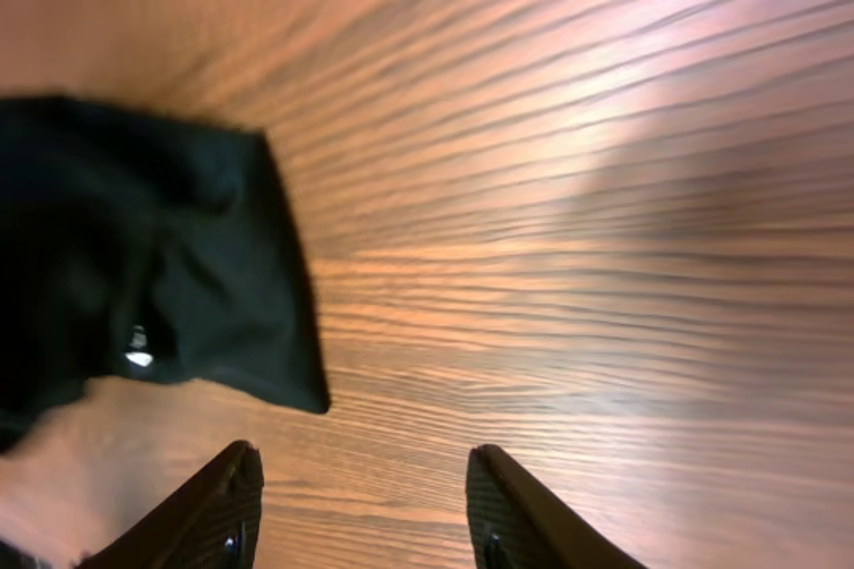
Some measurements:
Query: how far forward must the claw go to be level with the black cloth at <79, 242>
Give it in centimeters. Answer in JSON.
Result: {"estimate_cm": 23.3}
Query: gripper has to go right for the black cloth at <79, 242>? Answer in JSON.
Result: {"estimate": false}
